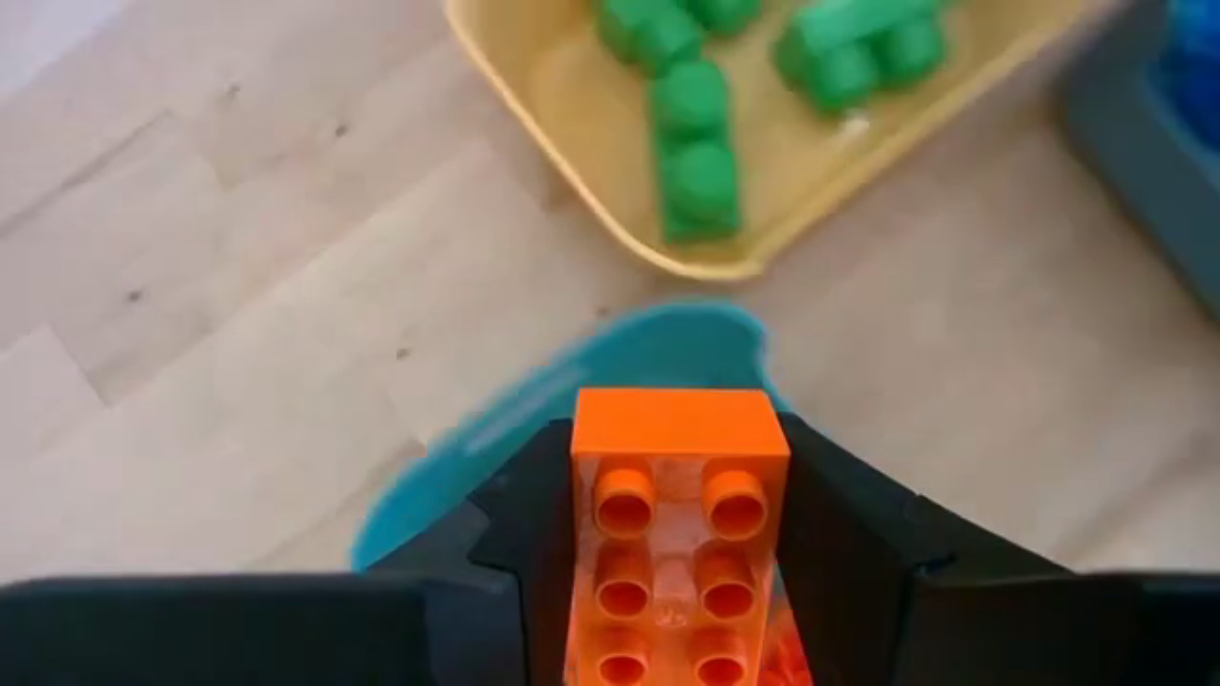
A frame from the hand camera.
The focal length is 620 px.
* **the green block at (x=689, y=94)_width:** 2.9 centimeters.
